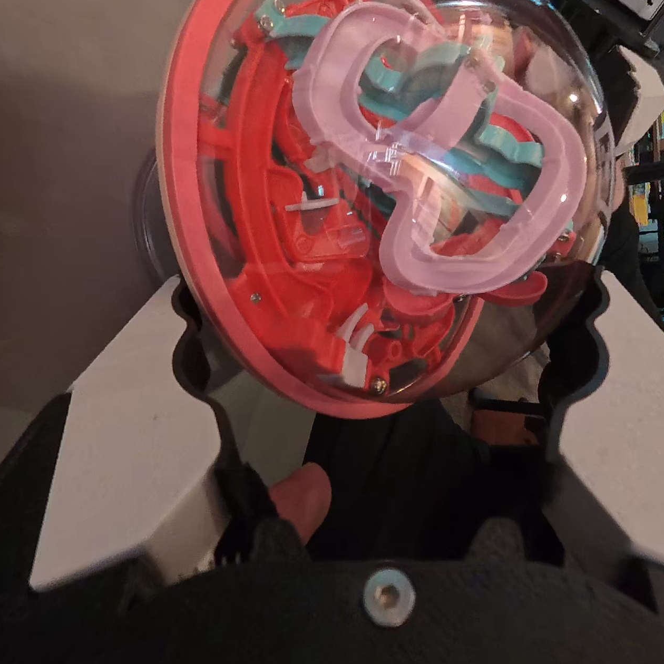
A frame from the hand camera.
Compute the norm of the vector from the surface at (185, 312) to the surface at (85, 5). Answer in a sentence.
The distance is about 6 inches.
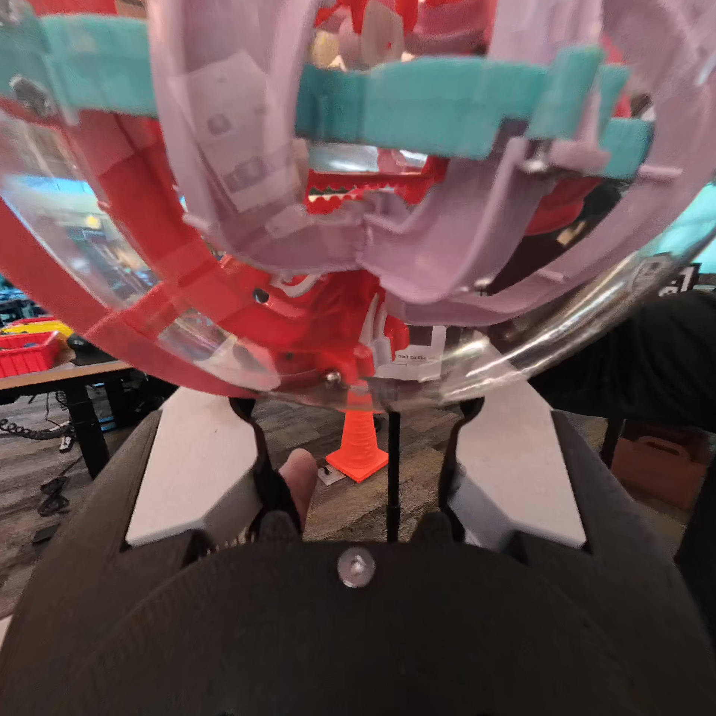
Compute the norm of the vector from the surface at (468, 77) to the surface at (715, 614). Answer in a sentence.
The distance is about 15 inches.
